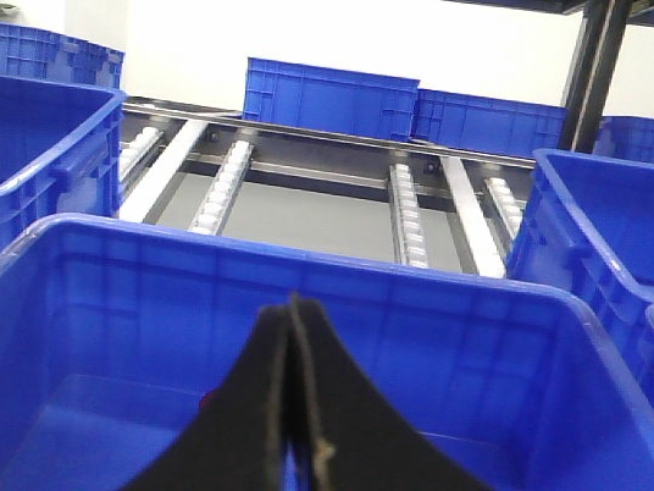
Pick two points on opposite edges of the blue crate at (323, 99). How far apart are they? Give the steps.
Actual size ≈ 39.2 cm
Edges: (245, 88), (413, 111)
Size in the image = sqrt((413 - 245)^2 + (111 - 88)^2) = 170 px
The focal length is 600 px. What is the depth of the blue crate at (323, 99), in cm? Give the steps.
Distance from the camera = focal length * actual size / size in the image = 600 * 39.2 / 170 = 138.4 cm
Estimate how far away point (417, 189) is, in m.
1.07
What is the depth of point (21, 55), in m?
1.51
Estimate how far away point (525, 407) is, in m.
0.48
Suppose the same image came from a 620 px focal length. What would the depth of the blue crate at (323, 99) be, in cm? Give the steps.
Distance from the camera = focal length * actual size / size in the image = 620 * 39.2 / 170 = 143.0 cm
